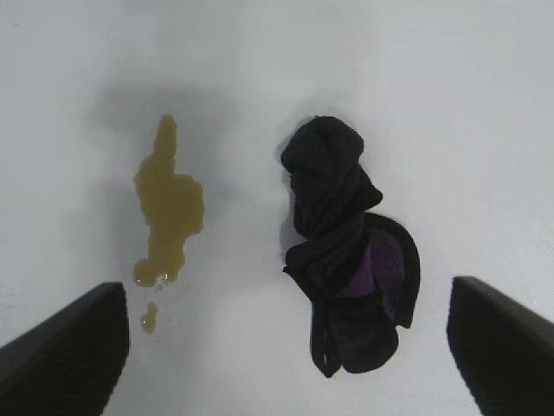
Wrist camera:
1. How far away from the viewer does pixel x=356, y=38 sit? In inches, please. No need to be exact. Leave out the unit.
11
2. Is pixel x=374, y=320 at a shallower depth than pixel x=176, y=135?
Yep
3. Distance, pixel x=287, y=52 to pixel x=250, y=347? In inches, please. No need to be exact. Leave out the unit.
7
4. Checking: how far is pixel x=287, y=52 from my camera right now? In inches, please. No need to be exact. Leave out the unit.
11
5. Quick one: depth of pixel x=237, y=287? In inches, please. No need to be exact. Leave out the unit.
11
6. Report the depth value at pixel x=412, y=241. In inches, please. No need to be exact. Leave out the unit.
10
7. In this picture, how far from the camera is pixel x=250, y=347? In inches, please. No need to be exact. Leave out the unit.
11
